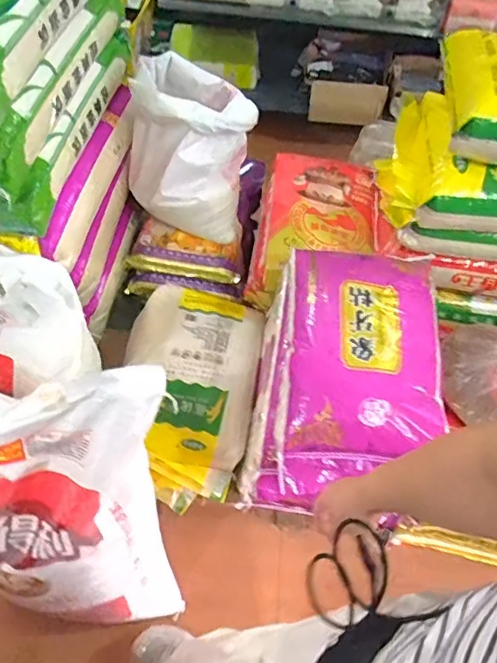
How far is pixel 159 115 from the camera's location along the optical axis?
1.22 meters

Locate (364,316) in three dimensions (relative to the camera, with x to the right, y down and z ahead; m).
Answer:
(0.201, -0.026, 0.944)

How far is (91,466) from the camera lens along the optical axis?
0.81 meters

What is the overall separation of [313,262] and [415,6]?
124.9 cm

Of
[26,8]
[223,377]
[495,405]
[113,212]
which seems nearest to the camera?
[26,8]

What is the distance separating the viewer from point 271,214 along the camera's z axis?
4.461 feet

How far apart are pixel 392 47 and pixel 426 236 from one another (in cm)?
130.7

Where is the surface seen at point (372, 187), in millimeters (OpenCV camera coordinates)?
(317, -368, 1390)

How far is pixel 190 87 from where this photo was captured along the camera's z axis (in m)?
1.17

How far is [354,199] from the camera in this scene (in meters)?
1.38

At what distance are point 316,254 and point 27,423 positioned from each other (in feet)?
1.99

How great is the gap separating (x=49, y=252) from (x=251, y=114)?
0.53 metres

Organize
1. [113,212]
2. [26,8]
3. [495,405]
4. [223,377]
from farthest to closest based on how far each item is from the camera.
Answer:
[113,212] → [223,377] → [495,405] → [26,8]

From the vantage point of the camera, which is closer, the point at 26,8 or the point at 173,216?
the point at 26,8

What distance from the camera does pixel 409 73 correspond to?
2.12 m

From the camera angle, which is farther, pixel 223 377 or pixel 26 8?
pixel 223 377

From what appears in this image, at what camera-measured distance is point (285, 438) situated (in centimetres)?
88.3

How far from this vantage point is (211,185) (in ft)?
4.37

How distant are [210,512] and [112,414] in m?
0.52

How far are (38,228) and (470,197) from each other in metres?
0.81

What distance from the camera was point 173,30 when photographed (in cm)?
204.9

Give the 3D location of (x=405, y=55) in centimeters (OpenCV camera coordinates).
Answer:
(58.4, -102.6, 202.3)

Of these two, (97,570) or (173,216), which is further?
(173,216)
